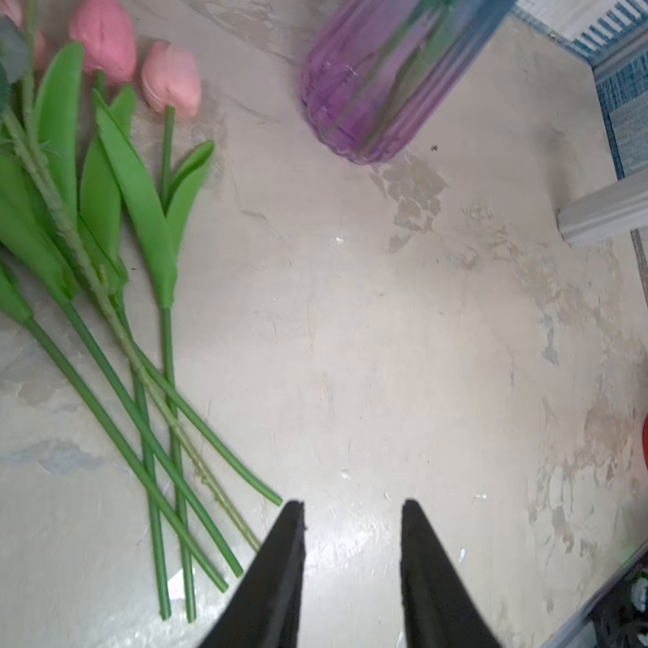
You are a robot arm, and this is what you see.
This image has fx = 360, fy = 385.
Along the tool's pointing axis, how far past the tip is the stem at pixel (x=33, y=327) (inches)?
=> 3.9
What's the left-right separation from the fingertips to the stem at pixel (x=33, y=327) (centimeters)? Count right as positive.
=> -16.5
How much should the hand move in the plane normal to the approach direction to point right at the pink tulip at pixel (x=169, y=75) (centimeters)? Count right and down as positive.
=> [-11.4, -11.0]
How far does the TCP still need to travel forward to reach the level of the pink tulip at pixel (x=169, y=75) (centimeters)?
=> 19.8
